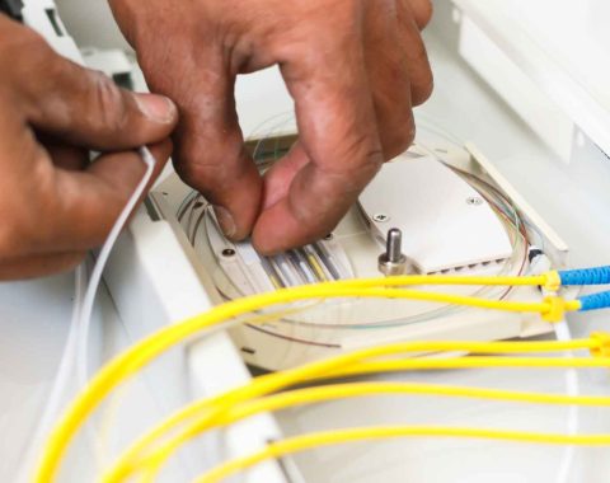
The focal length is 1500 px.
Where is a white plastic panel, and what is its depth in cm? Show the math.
Pixel: (435, 215)
Edges: (374, 179), (506, 258)
Size in the image = √((506 − 374)² + (258 − 179)²) = 154 px
Physical size ≈ 5.9 cm
Distance from the camera = focal length × physical size ÷ size in the image = 1500 × 5.9 ÷ 154 = 57.5 cm
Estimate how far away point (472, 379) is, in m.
0.528
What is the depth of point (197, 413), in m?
0.448
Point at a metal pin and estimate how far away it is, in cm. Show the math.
Pixel: (393, 254)
Edges: (390, 275), (395, 228)
Size in the image = √((395 − 390)² + (275 − 228)²) = 47 px
Physical size ≈ 1.7 cm
Distance from the camera = focal length × physical size ÷ size in the image = 1500 × 1.7 ÷ 47 = 54.3 cm
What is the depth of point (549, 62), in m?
0.628
